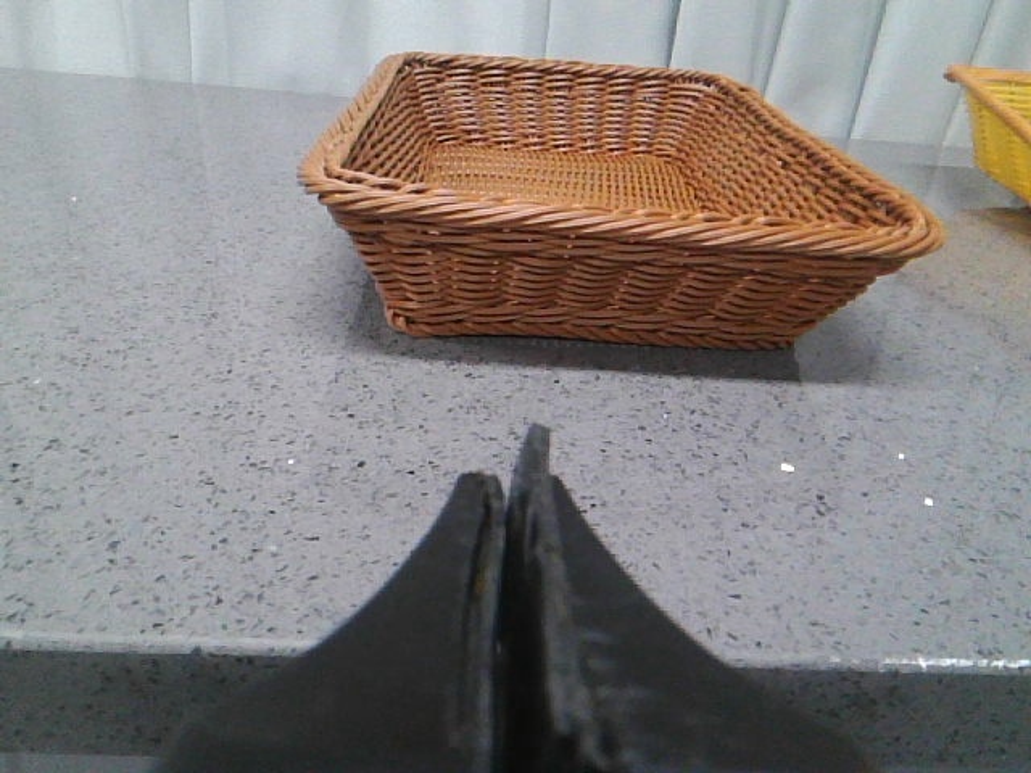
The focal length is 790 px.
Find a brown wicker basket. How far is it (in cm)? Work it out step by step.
Pixel: (527, 202)
Edge pixels: (309, 189), (931, 216)
Size in the image = sqrt((931 - 309)^2 + (216 - 189)^2) = 623 px
Actual size ≈ 22.9 cm
Distance = focal length * actual size / size in the image = 790 * 22.9 / 623 = 29.0 cm
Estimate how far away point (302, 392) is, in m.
0.276
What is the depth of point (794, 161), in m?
0.407
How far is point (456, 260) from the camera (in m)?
0.282
